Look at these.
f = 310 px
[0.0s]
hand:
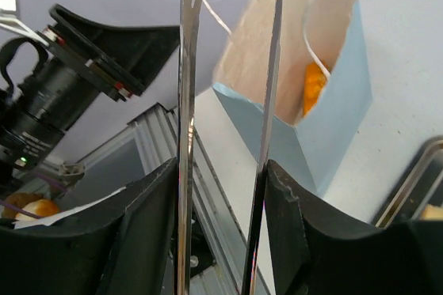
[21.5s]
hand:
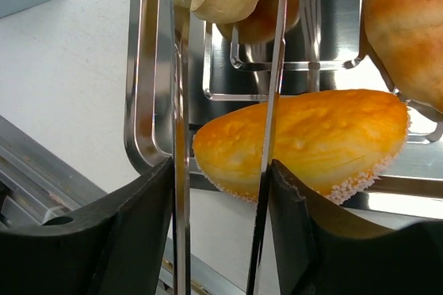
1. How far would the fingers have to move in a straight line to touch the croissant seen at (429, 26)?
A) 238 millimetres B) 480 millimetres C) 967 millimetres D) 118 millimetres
D
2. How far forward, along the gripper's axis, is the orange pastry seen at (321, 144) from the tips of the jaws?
6 millimetres
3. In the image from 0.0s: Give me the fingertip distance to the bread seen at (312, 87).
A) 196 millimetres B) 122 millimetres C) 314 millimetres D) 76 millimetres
C
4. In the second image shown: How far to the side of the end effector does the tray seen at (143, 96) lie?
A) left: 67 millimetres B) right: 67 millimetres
A
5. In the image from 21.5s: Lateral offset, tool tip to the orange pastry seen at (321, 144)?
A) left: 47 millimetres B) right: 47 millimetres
B
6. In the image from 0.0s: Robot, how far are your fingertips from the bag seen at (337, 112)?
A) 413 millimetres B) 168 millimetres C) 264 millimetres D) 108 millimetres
C
